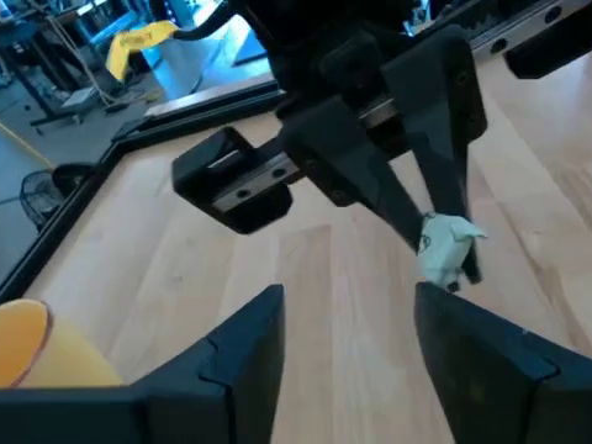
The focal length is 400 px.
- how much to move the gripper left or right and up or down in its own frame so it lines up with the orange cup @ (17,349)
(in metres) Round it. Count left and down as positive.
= [+0.19, +0.09]
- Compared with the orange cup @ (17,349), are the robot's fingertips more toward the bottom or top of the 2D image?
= top
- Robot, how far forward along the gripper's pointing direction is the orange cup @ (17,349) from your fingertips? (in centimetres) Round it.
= 10
